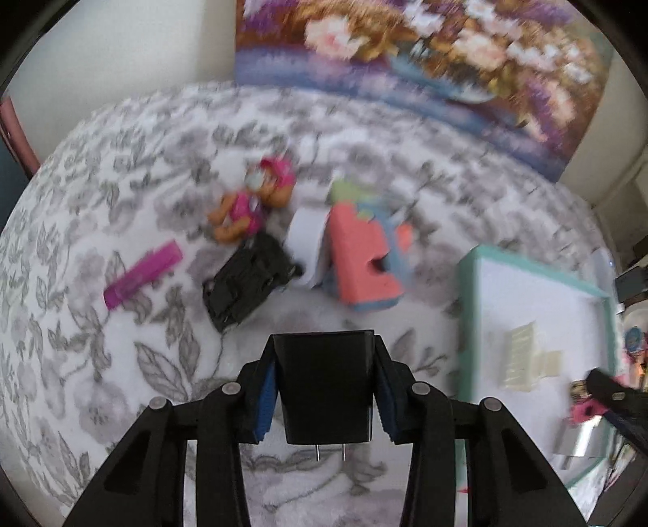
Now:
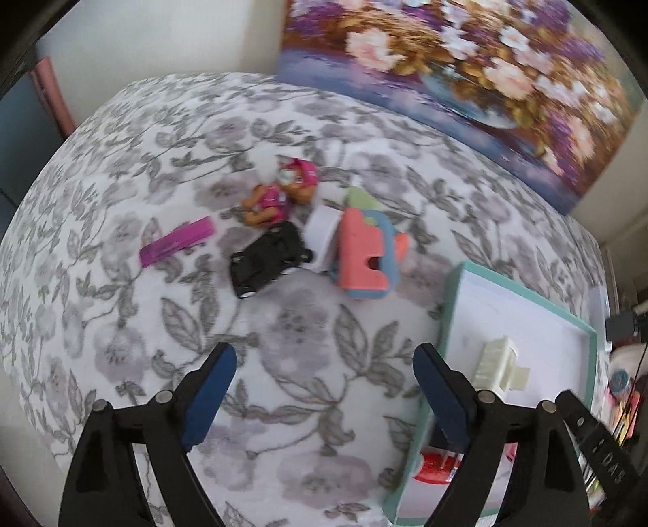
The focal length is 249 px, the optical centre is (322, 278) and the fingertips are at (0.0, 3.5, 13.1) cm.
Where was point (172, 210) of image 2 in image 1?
[134, 239]
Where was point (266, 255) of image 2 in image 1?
[245, 276]
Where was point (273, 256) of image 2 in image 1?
[253, 276]
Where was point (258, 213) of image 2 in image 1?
[229, 226]
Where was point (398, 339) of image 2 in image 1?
[417, 349]
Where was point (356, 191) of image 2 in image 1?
[340, 185]
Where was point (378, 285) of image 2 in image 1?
[390, 291]
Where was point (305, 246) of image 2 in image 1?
[290, 257]
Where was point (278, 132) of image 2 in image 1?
[242, 135]
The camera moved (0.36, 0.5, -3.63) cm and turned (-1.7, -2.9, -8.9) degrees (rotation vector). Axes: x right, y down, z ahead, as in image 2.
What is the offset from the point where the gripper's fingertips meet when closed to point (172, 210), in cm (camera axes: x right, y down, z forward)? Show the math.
Same point in image 1: (134, 239)
Lens distortion: too large to triangulate
Depth by eye ~ 21.9 cm
Right of the camera ~ -15.7 cm
Down from the camera ~ -7.1 cm
From the fingertips = (right, down, depth) - fingertips = (-15.7, -7.1, 21.9) - (0.0, 3.5, 13.1) = (-15.7, -10.6, 8.8) cm
Would closing now pinch that exact spot? no
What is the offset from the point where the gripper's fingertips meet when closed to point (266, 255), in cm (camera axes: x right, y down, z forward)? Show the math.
Same point in image 1: (245, 276)
Lens distortion: small
Without the rotation = (245, 276) rotated by (1.7, 2.9, 8.9) degrees = (260, 258)
Disparity in x = 260 - 266 = -6 px, too small to triangulate
Depth by eye ~ 17.0 cm
Right of the camera = (x - centre x) * depth / focal length = (266 - 322) * 17.0 / 249 = -3.8 cm
Down from the camera = (y - centre y) * depth / focal length = (255 - 278) * 17.0 / 249 = -1.6 cm
From the fingertips = (right, down, depth) - fingertips = (-3.8, -1.6, 17.0) - (0.0, 3.5, 13.1) = (-3.8, -5.1, 3.9) cm
Would closing now pinch that exact spot? no
